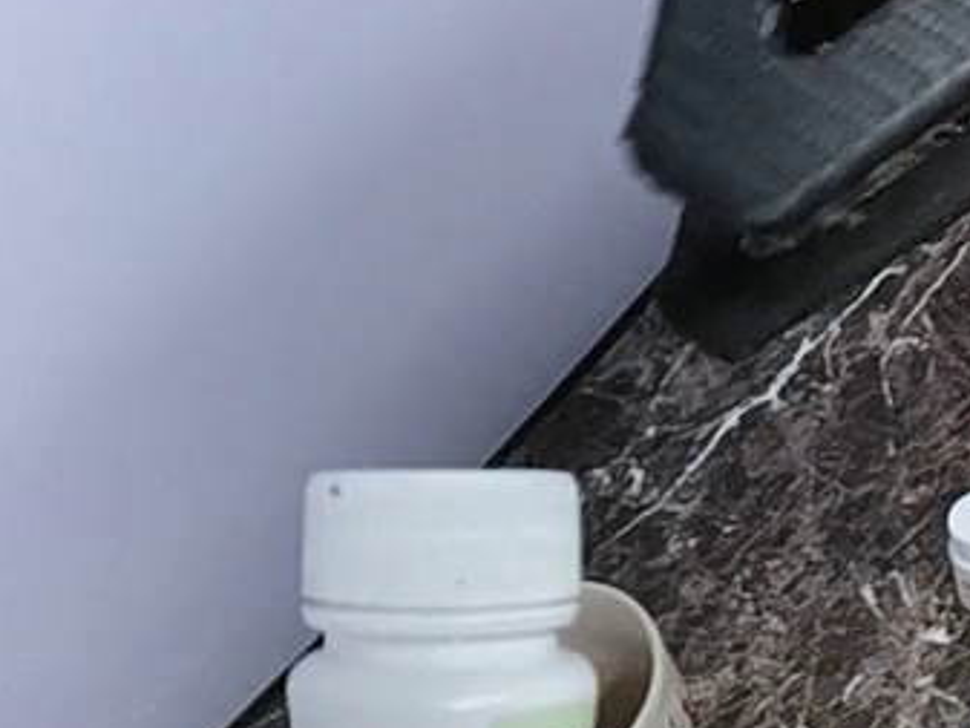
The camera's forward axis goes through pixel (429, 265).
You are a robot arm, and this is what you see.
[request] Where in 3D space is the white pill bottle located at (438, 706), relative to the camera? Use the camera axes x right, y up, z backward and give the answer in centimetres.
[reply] 0.1, -3.5, -7.3
